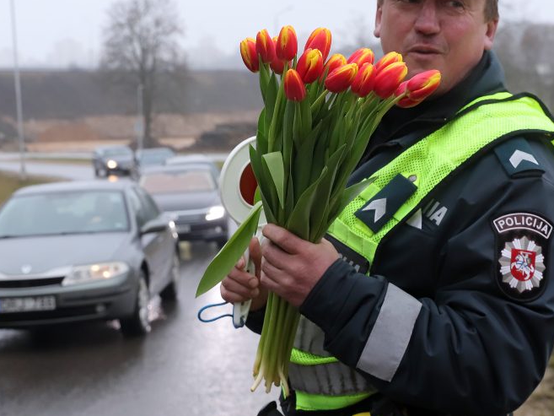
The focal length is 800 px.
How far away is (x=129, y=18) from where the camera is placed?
6815cm

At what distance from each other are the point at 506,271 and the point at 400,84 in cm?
47

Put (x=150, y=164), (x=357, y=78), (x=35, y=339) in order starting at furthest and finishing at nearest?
1. (x=150, y=164)
2. (x=35, y=339)
3. (x=357, y=78)

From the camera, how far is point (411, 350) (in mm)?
1754

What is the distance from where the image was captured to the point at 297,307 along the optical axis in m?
1.84

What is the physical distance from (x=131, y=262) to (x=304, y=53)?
6.62 m

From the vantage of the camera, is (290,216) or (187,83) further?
(187,83)

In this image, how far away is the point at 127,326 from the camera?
8180mm

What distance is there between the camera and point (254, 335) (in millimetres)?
8455

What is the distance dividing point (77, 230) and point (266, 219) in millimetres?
7101

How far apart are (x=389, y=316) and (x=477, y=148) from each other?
46cm

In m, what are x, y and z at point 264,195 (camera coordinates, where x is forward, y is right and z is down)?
(1.84, -0.03, -0.03)

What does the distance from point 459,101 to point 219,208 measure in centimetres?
1267

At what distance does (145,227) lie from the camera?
8.89 m

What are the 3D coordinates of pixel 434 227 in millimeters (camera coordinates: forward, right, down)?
(1868, 368, 45)

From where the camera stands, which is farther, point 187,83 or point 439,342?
point 187,83

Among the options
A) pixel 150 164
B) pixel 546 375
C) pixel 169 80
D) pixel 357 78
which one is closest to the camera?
pixel 357 78

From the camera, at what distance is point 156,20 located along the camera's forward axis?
68603 millimetres

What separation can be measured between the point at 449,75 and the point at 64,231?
7.18 metres

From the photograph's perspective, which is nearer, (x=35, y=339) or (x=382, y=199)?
(x=382, y=199)

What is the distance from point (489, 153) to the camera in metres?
1.89

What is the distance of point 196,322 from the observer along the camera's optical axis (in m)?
8.89

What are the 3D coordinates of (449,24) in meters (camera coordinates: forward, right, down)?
(2.09, 0.45, -0.48)
